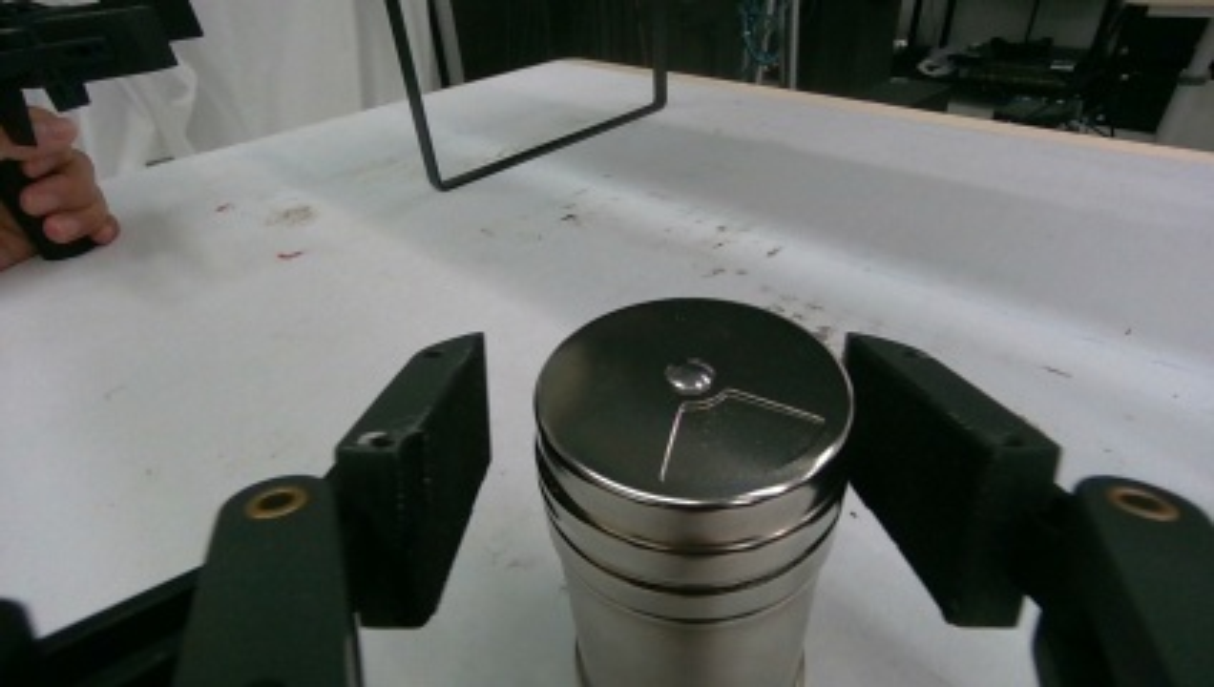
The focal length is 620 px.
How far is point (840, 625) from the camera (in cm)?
13.3
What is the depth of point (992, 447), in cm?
6.7
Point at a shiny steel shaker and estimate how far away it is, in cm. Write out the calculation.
Pixel: (694, 393)
Endpoints: (542, 493), (840, 493)
Apparent span = 840 − 542 = 298 px
Real span ≈ 3.4 cm
Depth = focal length × real span ÷ apparent span = 620 × 3.4 ÷ 298 = 7.1 cm
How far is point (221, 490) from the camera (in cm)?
17.7
